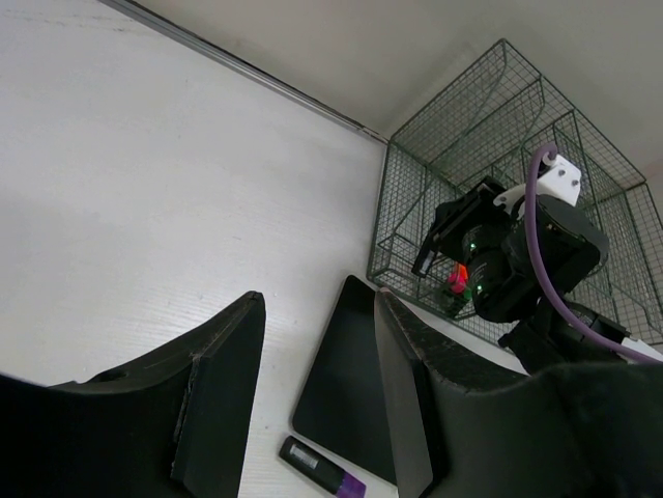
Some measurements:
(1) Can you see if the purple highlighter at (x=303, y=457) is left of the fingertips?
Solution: yes
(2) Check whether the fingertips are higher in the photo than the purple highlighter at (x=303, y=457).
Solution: yes
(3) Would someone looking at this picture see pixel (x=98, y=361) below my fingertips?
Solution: yes
